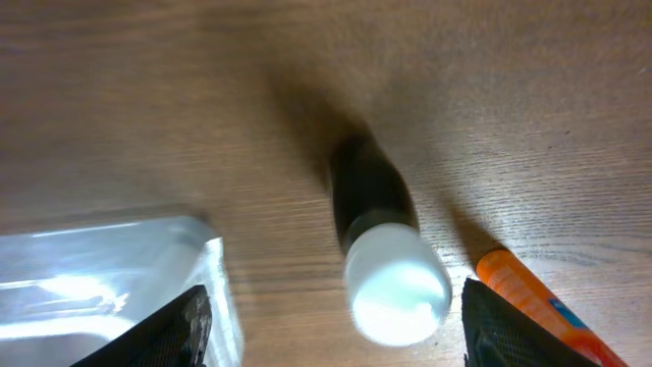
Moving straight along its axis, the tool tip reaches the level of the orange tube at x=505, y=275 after 8.4 centimetres.
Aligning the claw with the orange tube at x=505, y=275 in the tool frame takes 10.8 centimetres right and 6.0 centimetres down.
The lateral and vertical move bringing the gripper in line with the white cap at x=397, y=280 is 2.1 centimetres right and 0.9 centimetres up.
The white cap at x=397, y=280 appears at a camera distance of 9.1 centimetres.
